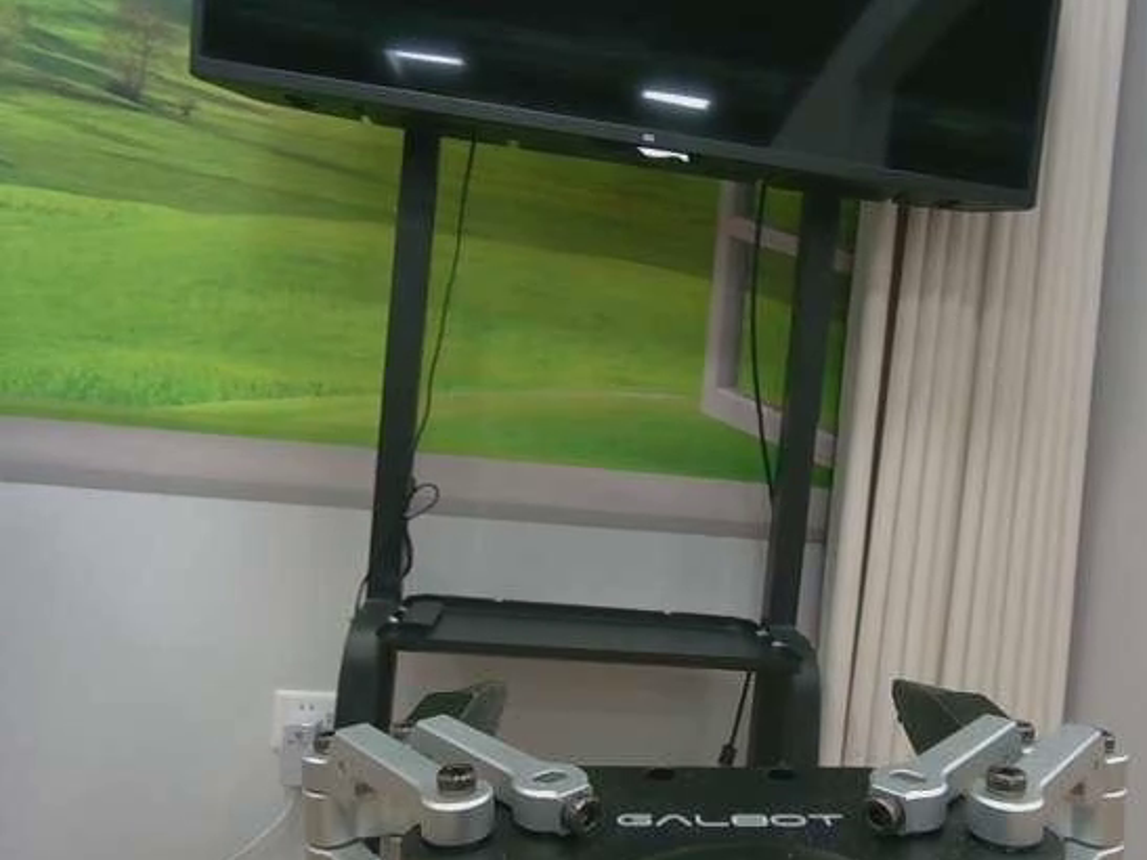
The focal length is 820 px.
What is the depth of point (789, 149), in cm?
95.0
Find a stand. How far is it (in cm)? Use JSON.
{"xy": [590, 630], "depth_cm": 99.5}
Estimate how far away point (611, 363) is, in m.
1.176
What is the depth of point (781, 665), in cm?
93.3
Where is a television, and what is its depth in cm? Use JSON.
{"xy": [632, 84], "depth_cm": 91.3}
